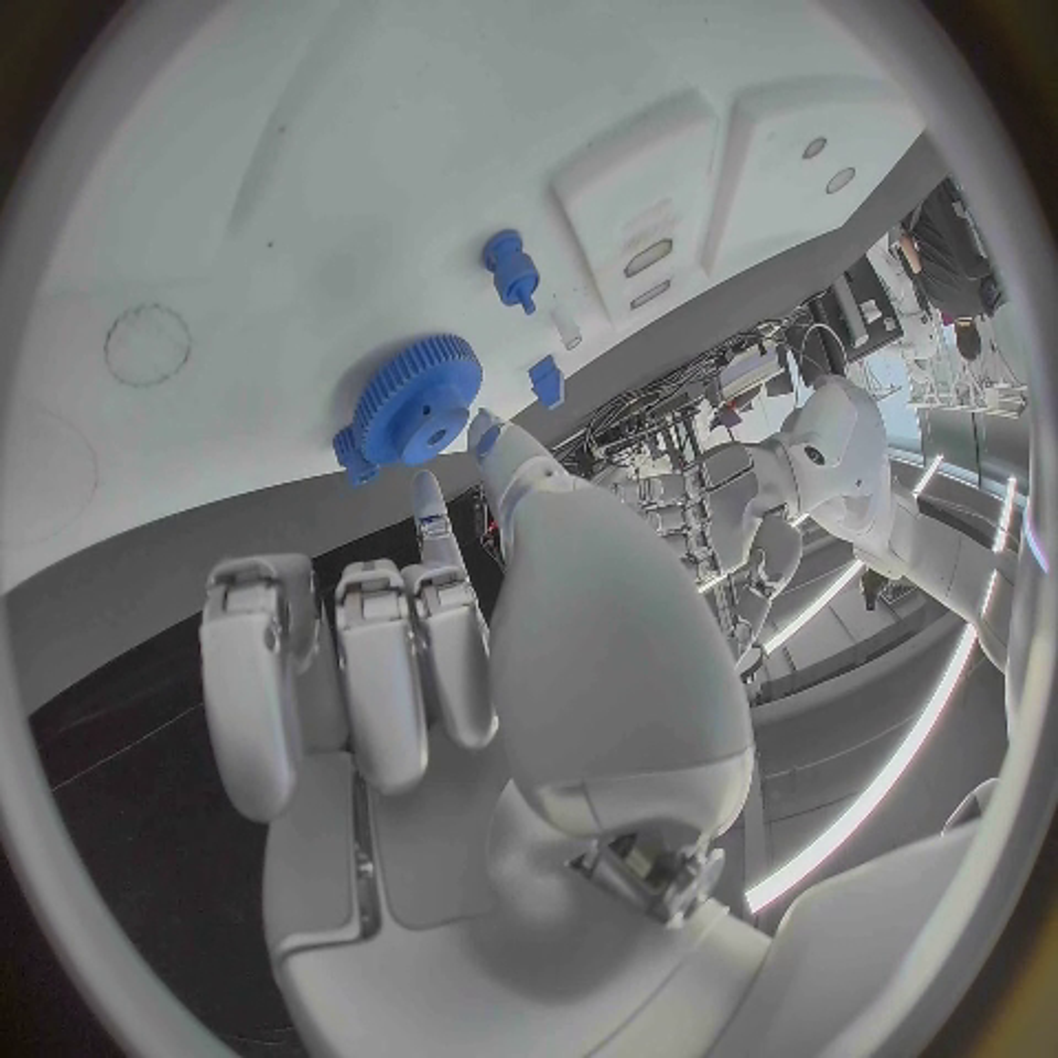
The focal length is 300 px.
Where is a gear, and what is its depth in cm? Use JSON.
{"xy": [408, 400], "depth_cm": 10.8}
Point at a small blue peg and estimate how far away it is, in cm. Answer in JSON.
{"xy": [510, 272], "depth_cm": 7.6}
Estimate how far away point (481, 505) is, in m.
0.569
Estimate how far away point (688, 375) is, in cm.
47.3
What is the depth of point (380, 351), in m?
0.094
